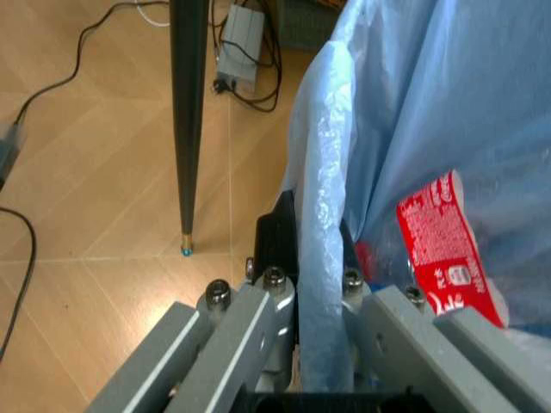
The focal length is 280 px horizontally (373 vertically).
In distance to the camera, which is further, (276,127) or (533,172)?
(276,127)

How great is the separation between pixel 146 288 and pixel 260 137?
1.608 ft

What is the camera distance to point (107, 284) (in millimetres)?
720

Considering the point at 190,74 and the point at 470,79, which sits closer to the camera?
the point at 470,79

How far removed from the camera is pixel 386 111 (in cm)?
16.9

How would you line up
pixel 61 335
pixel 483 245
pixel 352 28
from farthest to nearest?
pixel 61 335
pixel 483 245
pixel 352 28

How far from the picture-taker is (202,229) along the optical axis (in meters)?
0.809

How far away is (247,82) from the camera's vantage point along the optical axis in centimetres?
96.4

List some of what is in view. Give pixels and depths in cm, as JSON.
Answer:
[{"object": "red label", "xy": [448, 249], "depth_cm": 17.7}, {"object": "black table leg", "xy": [188, 129], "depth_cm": 45.3}]

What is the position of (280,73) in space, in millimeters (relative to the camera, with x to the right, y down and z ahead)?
(18, -376, 1037)

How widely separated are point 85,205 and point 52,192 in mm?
94

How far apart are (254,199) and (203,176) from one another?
164mm

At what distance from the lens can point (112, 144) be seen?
0.841 metres

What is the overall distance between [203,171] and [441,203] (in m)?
0.765

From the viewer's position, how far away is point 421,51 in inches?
5.96

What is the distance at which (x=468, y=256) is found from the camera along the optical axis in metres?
0.169

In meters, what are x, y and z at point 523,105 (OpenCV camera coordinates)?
(0.130, -0.041, 0.147)

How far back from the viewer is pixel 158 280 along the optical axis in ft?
2.441
